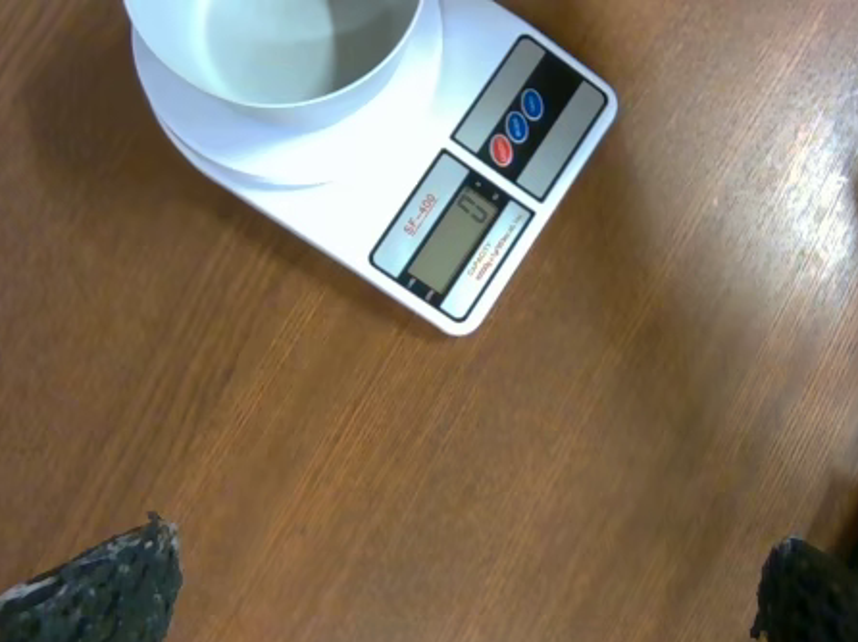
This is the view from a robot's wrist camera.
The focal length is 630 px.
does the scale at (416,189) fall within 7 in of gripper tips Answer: Nope.
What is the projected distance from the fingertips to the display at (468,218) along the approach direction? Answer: 233 mm.
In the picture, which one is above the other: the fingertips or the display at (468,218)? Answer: The display at (468,218).
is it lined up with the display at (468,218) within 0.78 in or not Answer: Yep.
